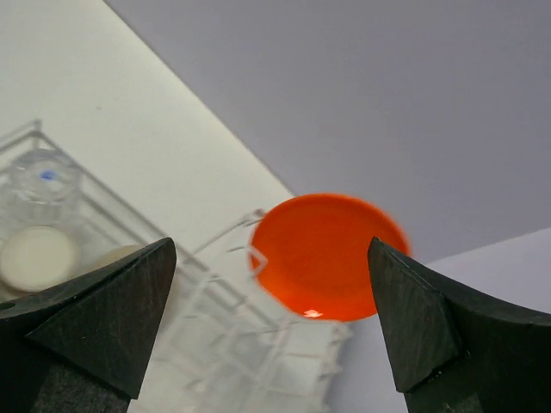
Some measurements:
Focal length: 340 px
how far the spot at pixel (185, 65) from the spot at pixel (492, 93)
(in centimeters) About 53.3 centimeters.
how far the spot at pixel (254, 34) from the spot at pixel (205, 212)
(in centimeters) About 31.6 centimeters.
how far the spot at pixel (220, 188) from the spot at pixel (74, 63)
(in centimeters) About 32.3 centimeters.
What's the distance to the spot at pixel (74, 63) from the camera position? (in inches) About 22.2 inches.
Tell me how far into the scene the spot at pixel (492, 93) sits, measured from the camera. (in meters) About 0.463 meters.
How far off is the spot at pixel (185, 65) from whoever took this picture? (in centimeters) About 66.2 centimeters.
